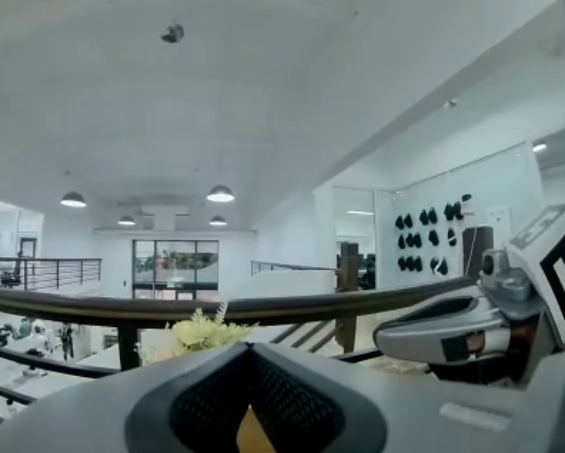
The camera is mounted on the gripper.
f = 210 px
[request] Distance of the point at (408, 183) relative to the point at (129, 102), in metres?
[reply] 4.689 metres
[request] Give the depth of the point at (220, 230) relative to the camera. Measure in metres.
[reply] 6.056 metres
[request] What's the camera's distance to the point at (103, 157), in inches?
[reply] 133.3 inches
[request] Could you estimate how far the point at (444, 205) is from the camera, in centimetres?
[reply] 300.7 centimetres
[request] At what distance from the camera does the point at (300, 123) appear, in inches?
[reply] 125.0 inches
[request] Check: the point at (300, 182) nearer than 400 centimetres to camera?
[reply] yep
